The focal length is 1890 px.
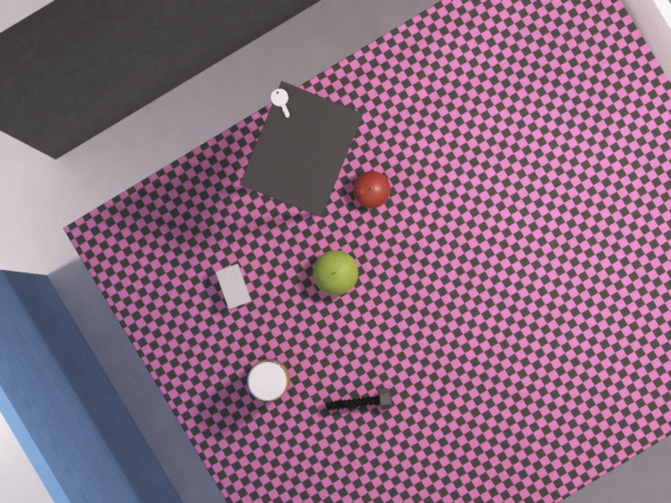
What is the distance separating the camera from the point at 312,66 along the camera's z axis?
3.951m

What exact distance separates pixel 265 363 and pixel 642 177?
0.732m

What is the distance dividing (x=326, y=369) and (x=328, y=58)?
3.026ft

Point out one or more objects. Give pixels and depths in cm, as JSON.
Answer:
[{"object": "key", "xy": [280, 100], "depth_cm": 300.0}, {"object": "block", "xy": [233, 286], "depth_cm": 323.0}]

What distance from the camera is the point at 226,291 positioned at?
3.230 m

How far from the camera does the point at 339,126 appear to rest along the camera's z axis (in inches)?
118.16

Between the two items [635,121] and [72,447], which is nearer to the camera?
[72,447]

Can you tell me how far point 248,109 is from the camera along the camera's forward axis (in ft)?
12.956

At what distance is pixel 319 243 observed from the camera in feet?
10.712

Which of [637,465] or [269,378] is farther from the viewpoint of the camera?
[637,465]

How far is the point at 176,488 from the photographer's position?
392.5cm

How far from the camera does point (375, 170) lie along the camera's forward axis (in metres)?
3.268

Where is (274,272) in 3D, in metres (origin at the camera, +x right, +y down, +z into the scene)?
(-0.105, 0.037, 3.264)

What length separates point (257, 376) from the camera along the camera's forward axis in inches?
123.55

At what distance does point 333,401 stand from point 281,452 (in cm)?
12.7

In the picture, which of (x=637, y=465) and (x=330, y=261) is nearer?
(x=330, y=261)

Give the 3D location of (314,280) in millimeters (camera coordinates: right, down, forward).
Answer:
(-35, 49, 3220)

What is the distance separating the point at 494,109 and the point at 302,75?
2.534 feet
